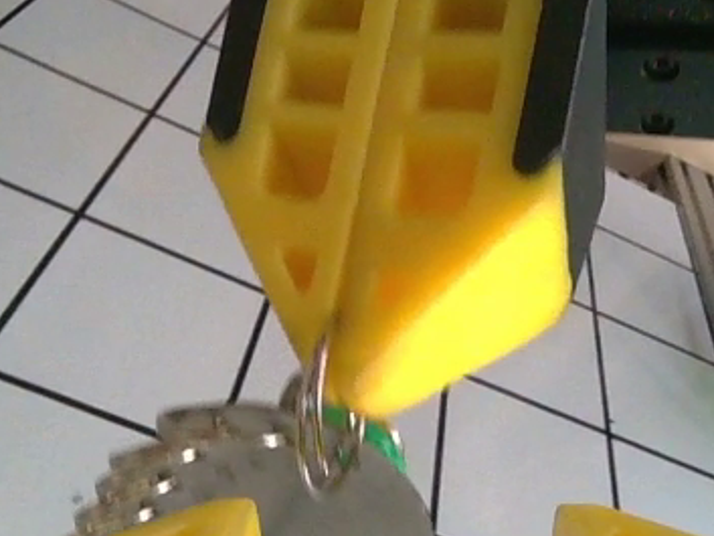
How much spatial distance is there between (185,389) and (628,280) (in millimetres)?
338

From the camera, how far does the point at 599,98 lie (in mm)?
112

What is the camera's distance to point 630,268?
1.859 feet

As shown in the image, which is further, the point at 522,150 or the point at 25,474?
the point at 25,474

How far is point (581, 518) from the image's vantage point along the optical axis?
0.083 meters

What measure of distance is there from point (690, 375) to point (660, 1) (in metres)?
0.424

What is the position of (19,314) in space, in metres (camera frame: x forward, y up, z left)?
(0.340, -0.019, 0.141)

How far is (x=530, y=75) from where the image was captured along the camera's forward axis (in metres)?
0.099

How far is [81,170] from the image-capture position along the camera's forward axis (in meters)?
0.413

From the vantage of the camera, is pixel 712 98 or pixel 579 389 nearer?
pixel 712 98

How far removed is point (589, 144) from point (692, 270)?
1.797 ft

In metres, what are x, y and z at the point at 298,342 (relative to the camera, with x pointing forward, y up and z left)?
(0.103, -0.009, 0.007)

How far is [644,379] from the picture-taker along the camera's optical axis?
48.3 cm

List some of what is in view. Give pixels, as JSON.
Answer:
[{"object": "small wire ring", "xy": [312, 413]}]

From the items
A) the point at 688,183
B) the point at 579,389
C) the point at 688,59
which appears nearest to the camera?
the point at 688,59

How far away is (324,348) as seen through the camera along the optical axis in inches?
3.94

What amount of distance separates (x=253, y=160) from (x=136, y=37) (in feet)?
1.459

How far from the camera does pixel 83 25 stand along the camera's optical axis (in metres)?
0.499
